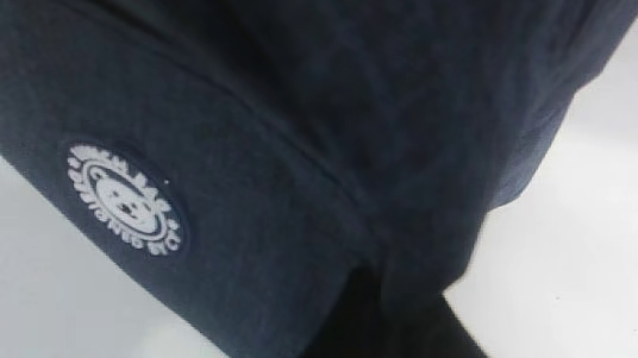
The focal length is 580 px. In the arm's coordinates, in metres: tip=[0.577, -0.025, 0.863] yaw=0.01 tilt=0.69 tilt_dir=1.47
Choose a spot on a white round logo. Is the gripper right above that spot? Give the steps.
White round logo: at (114, 189)
Spot straight below the gripper: (364, 339)
Offset right in the picture ~ -0.067 m
Offset up in the picture ~ 0.034 m
Picture right, in the arm's axes = (cos(yaw), sin(yaw)) = (cos(0.01), sin(0.01)) = (1.000, 0.010)
Picture up, in the arm's axes = (-sin(yaw), cos(yaw)) = (-0.010, 1.000)
Move = offset right * picture right + offset up * picture up = -0.067 * (1.000, 0.010) + 0.034 * (-0.010, 1.000) = (-0.067, 0.033) m
Goal = tip + move = (0.577, -0.025) + (-0.067, 0.033) = (0.510, 0.008) m
Distance to move = sqrt((-0.067)**2 + 0.033**2) = 0.075 m
Lined up (within 0.02 m)? 0.075 >= 0.02, so no
